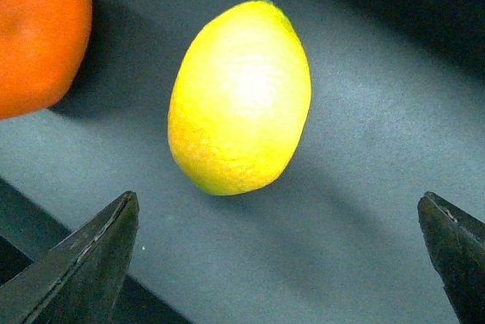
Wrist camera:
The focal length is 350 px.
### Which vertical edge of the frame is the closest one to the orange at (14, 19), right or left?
left

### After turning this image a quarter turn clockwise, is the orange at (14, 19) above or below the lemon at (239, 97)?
above

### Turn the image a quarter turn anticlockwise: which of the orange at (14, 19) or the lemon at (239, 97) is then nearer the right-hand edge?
the lemon

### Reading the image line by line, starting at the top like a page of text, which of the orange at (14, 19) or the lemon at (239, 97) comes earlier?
the orange

